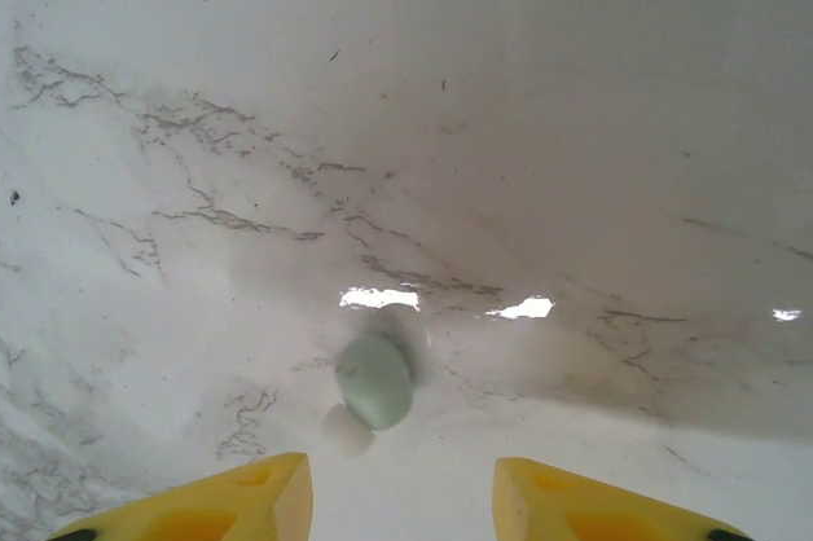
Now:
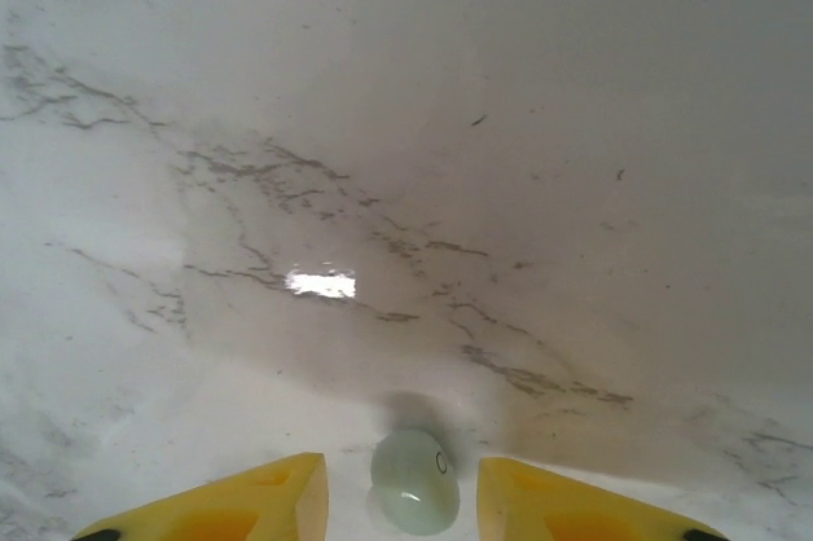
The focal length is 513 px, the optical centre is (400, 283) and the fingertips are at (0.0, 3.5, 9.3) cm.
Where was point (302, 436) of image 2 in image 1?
[260, 360]
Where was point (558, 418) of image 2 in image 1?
[448, 316]
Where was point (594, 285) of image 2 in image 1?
[447, 185]
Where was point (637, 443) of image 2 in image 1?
[516, 332]
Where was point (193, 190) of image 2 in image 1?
[150, 146]
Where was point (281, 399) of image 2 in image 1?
[238, 325]
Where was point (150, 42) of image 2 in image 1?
[106, 29]
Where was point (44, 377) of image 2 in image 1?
[67, 329]
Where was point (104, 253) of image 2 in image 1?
[96, 209]
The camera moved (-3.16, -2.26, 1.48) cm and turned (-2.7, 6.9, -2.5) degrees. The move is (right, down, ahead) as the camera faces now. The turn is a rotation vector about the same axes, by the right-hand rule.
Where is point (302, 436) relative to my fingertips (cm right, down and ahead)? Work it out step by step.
In image 1: (260, 360)
Lens distortion: small
Corrected for the turn = (260, 360) rotated by (2.7, -6.9, 2.5) degrees = (189, 330)
Shift in x = 189 - 302 = -113 px
Pixels from centre = 189 - 400 = -211 px
Depth = (focal length * move right - pixels from centre * move ahead) / shift = (513 * (-3.16) - (-211) * 1.48) / (-113) = (-1621.08 - (-312.28)) / (-113) = -1308.8 / (-113) = 11.6 cm
Right of the camera = (x - centre x) * depth / focal length = (302 - 400) * 11.6 / 513 = -2.2 cm
Down from the camera = (y - centre y) * depth / focal length = (436 - 283) * 11.6 / 513 = 3.5 cm
From the fingertips = (right, down, depth) - fingertips = (-2.2, 3.5, 11.6) - (0.0, 3.5, 9.3) = (-2.2, 0.0, 2.3) cm
Between the fingers? no
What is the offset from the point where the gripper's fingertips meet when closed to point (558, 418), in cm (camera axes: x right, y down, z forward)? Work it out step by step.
In image 1: (448, 316)
Lens distortion: small
Corrected for the turn = (448, 316) rotated by (2.7, -6.9, 2.5) degrees = (385, 292)
Shift in x = 385 - 558 = -173 px
Pixels from centre = 385 - 400 = -15 px
Depth = (focal length * move right - pixels from centre * move ahead) / shift = (513 * (-3.16) - (-15) * 1.48) / (-173) = (-1621.08 - (-22.2)) / (-173) = -1598.88 / (-173) = 9.2 cm
Right of the camera = (x - centre x) * depth / focal length = (558 - 400) * 9.2 / 513 = 2.8 cm
Down from the camera = (y - centre y) * depth / focal length = (418 - 283) * 9.2 / 513 = 2.4 cm
From the fingertips = (right, down, depth) - fingertips = (2.8, 2.4, 9.2) - (0.0, 3.5, 9.3) = (2.8, -1.1, -0.1) cm
Between the fingers? maybe
